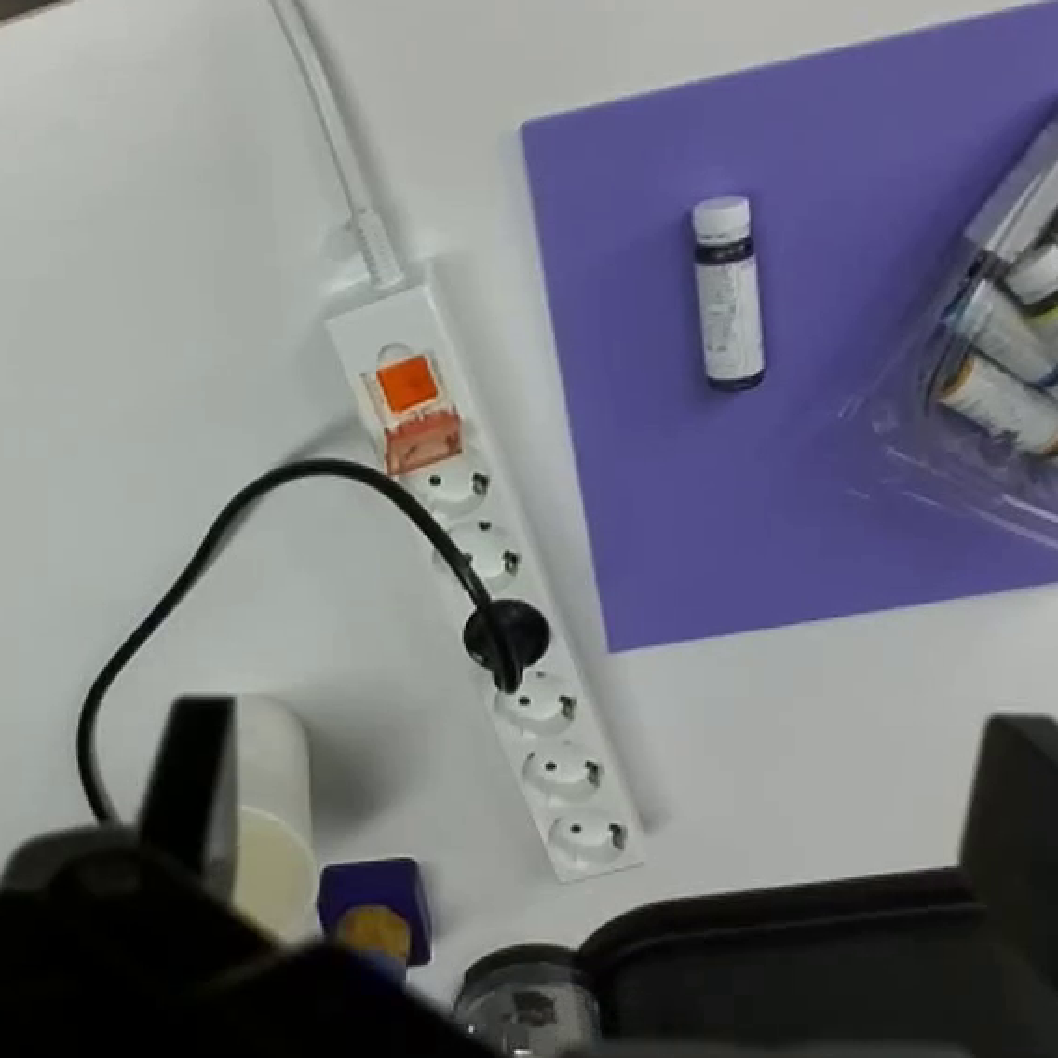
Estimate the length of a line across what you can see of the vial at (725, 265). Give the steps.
Real span ≈ 7.9 cm
Endpoints: (719, 198), (736, 389)
Apparent span = √((736 − 719)² + (389 − 198)²) = 192 px
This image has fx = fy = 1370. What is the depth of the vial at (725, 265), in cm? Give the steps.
Distance from the camera = focal length × real span ÷ apparent span = 1370 × 7.9 ÷ 192 = 56.4 cm
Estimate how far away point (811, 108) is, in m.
0.54
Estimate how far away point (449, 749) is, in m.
0.71
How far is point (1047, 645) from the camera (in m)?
0.66
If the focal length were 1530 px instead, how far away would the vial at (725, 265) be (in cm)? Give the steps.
Distance from the camera = focal length × real span ÷ apparent span = 1530 × 7.9 ÷ 192 = 63.0 cm
